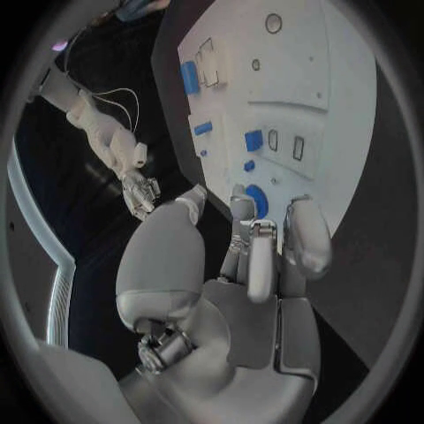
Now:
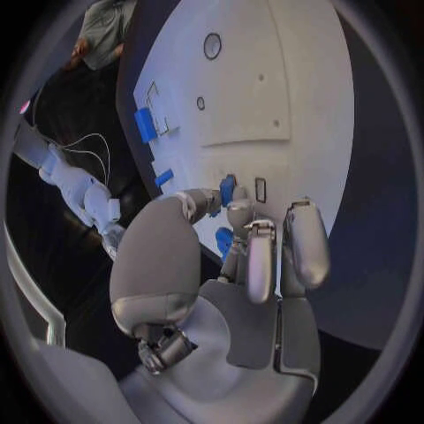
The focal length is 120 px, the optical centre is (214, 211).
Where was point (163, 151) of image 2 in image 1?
[205, 105]
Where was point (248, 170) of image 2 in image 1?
[290, 129]
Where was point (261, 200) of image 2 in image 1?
[298, 157]
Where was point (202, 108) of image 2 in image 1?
[257, 69]
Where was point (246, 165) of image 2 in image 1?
[288, 124]
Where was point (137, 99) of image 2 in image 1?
[181, 54]
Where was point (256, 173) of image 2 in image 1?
[297, 132]
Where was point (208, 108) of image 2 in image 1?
[262, 71]
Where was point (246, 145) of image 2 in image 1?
[291, 108]
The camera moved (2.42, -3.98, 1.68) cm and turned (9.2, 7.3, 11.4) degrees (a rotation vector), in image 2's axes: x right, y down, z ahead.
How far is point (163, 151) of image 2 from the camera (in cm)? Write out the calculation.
In image 1: (205, 105)
Lens distortion: too large to triangulate
Depth by eye ≈ 23.9 cm
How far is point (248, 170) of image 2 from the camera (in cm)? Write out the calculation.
In image 1: (290, 129)
Lens distortion: too large to triangulate
Depth by eye ≈ 11.9 cm
